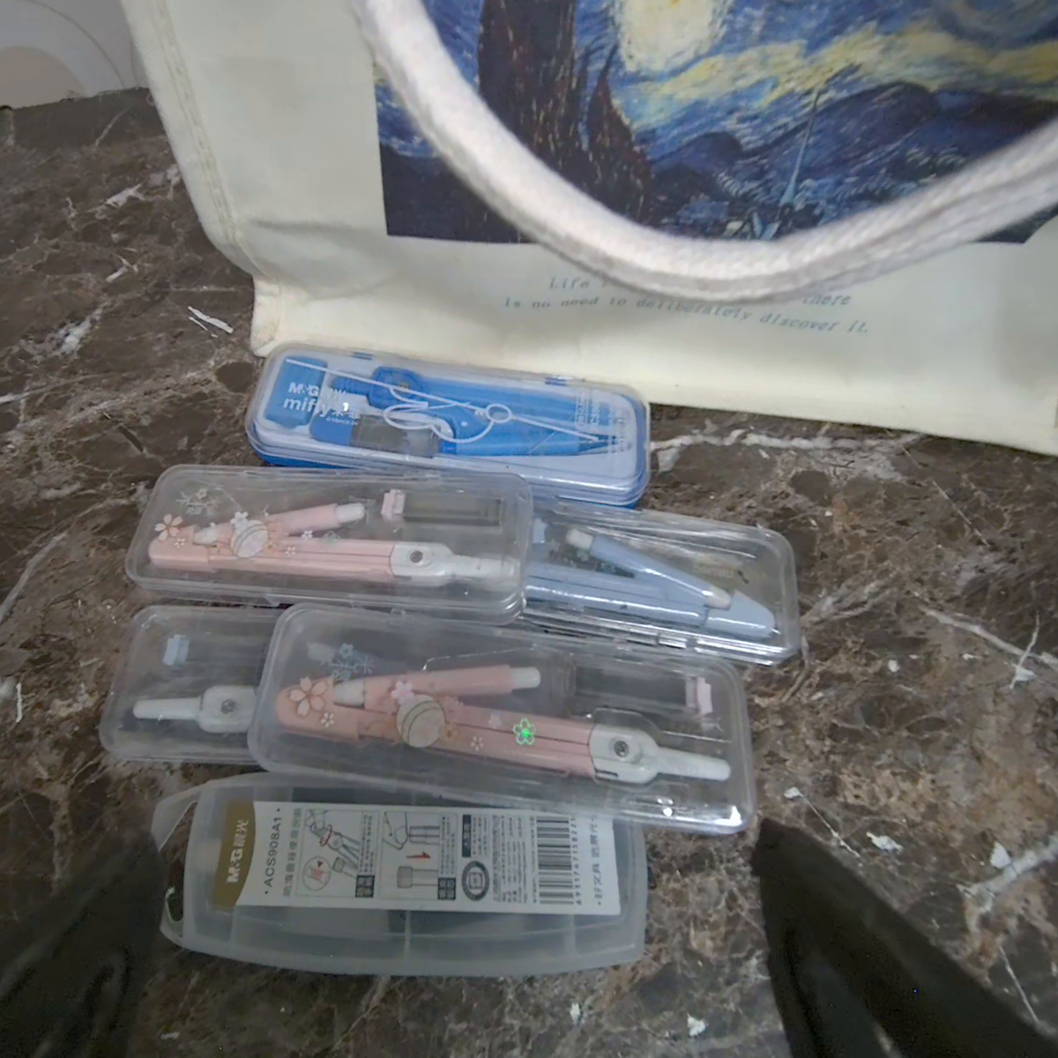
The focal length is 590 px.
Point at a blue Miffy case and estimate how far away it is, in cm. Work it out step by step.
Location: (446, 421)
Endpoints: (251, 399), (648, 448)
Size in the image = √((648 - 251)² + (448 - 399)²) = 400 px
Real size ≈ 15.8 cm
Distance from the camera = focal length · real size / size in the image = 590 · 15.8 / 400 = 23.3 cm
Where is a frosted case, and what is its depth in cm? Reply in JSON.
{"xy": [406, 879], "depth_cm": 16.1}
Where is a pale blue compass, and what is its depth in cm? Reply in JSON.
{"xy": [661, 577], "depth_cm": 21.1}
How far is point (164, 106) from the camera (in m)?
0.17
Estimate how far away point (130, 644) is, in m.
0.20
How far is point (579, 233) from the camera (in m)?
0.11
